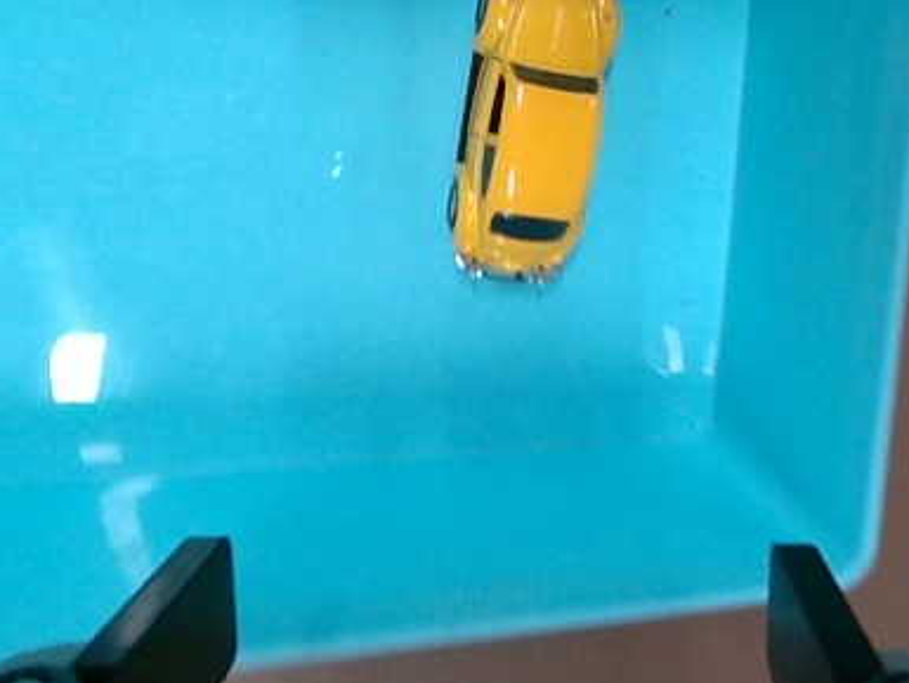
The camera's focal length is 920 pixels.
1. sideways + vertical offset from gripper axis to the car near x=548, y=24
right 0.5 cm; up 11.1 cm
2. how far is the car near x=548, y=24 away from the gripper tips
18.6 cm
